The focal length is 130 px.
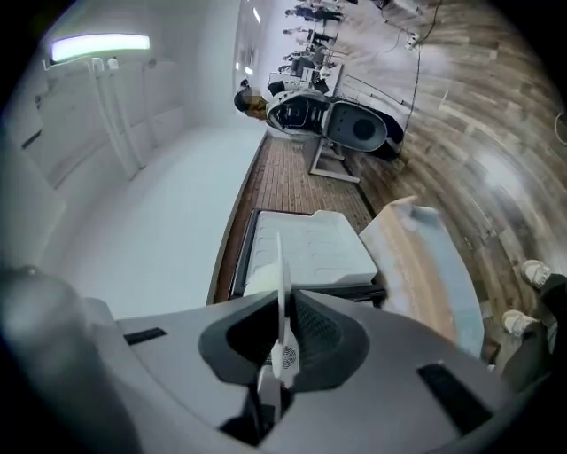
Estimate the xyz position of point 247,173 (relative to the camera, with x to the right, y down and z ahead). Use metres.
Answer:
(-0.359, -0.524, 1.220)

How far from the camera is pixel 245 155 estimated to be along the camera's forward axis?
4.620 ft

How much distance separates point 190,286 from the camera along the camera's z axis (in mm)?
556

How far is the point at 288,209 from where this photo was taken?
3.848ft

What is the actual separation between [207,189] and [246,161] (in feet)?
1.834

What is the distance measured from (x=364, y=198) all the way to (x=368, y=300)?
1506 millimetres

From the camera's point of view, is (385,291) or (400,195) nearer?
(385,291)

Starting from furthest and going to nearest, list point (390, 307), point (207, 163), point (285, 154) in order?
point (285, 154)
point (207, 163)
point (390, 307)

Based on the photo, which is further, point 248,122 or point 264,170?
point 248,122

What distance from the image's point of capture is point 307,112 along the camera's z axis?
768 millimetres

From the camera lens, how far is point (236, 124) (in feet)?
6.748

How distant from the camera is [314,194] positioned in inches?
54.24

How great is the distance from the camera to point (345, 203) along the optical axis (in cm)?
138.9

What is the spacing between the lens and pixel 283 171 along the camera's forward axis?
1554 millimetres

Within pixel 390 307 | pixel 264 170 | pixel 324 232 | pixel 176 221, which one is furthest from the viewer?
pixel 264 170

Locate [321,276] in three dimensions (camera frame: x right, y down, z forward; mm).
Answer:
(112, 150, 388)

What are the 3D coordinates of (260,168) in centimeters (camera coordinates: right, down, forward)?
(-28.7, -71.6, 152.1)

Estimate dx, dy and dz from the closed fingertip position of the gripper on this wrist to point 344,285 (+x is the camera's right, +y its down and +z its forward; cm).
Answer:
(18.3, 11.8, 25.2)

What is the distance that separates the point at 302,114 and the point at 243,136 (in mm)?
1436

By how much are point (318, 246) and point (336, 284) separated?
16.2cm

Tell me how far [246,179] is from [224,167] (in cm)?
28.2

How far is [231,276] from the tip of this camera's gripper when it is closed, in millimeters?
758

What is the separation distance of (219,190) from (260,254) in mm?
834

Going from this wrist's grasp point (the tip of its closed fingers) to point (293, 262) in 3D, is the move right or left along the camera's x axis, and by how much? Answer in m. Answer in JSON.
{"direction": "right", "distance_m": 0.036}

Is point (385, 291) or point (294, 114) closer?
point (385, 291)

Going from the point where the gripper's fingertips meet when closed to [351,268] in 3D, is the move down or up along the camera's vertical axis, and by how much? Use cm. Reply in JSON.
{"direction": "down", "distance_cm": 8.9}

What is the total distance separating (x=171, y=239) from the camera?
679 millimetres
